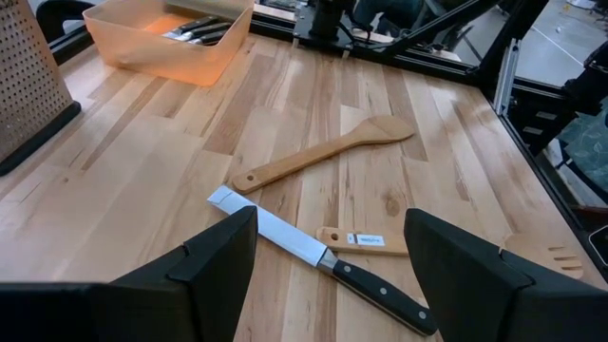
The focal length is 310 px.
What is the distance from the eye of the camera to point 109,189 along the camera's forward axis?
11.98 inches

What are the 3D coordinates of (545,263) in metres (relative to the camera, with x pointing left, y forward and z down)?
(-0.269, 0.341, 0.101)

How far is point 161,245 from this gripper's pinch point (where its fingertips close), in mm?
220

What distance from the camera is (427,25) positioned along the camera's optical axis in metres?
0.623

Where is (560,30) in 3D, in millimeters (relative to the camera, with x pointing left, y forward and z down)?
(-3437, 4116, -1932)

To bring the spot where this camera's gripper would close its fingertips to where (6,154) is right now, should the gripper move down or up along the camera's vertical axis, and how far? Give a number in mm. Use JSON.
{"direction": "up", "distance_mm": 38}

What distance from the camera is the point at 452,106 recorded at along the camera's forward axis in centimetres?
59.2

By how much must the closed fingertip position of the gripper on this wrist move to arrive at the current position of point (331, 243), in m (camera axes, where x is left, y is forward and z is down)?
(-0.015, 0.194, 0.050)

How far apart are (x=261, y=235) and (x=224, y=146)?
137mm

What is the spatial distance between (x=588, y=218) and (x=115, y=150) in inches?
23.94

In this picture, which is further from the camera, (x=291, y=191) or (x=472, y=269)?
(x=291, y=191)

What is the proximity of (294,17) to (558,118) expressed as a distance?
25.85 inches

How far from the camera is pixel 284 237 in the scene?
0.295 metres

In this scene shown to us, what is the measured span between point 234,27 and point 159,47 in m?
0.118

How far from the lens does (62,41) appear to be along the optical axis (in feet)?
1.487

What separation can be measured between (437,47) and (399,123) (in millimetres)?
436

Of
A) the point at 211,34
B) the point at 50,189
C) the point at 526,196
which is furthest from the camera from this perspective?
the point at 211,34

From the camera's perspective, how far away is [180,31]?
542 millimetres

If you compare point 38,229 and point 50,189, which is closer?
point 38,229

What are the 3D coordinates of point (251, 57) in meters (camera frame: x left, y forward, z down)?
(0.101, 0.568, -0.215)

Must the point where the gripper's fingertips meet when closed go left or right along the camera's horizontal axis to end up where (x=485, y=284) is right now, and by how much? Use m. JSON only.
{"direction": "right", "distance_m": 0.030}

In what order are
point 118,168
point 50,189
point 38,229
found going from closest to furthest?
point 38,229 < point 50,189 < point 118,168

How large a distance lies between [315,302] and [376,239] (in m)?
0.094

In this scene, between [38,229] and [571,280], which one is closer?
[571,280]

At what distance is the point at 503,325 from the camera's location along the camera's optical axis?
6.3 cm

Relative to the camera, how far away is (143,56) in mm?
438

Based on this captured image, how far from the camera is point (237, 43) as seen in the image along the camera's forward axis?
0.542 m
